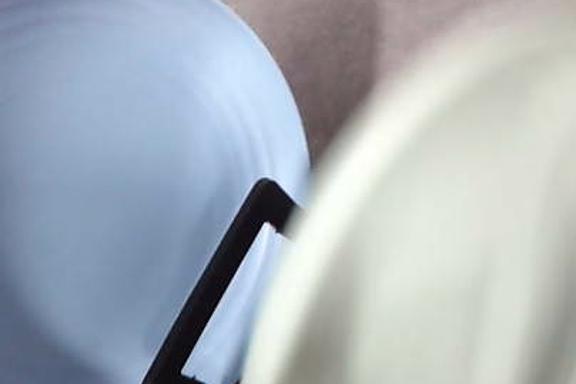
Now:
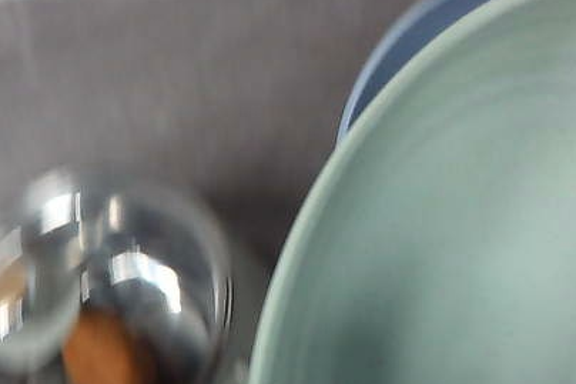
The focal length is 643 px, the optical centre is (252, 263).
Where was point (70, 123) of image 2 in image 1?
out of view
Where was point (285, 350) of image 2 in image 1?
moved
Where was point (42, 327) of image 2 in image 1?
out of view
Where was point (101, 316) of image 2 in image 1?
out of view
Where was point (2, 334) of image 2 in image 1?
out of view
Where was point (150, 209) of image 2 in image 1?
out of view
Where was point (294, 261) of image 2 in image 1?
moved
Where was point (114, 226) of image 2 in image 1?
out of view
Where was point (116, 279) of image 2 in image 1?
out of view
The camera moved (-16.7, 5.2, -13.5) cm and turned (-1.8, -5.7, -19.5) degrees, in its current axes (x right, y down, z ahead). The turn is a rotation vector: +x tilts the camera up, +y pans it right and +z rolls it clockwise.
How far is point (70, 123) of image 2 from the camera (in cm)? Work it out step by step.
Same point in image 1: out of view, so can't triangulate
Depth by eye ≈ 69.6 cm
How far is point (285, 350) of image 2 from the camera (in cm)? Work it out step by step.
Same point in image 1: it moved, so can't triangulate
Depth by eye ≈ 12.8 cm
